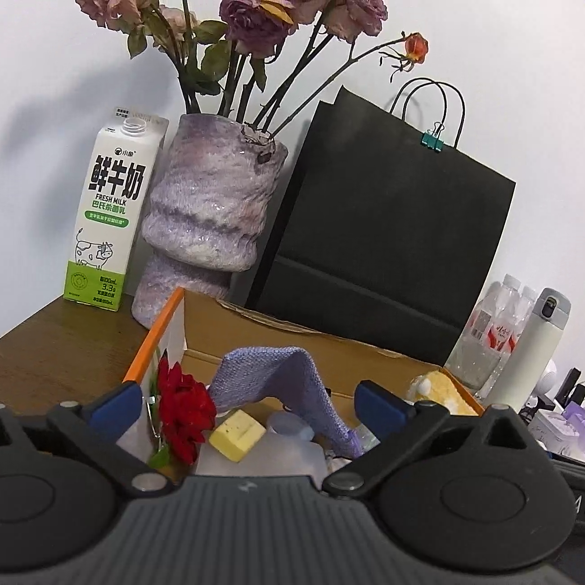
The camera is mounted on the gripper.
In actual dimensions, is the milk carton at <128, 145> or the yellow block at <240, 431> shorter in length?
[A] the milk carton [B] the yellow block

B

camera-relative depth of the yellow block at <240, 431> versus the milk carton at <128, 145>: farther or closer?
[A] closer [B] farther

A

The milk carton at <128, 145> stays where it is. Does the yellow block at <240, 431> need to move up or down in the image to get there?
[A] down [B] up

B

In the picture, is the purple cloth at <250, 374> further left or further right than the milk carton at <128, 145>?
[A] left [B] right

B

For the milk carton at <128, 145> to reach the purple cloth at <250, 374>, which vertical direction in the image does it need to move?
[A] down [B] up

A

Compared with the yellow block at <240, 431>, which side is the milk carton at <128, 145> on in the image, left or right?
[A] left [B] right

A

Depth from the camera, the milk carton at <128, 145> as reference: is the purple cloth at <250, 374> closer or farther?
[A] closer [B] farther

A

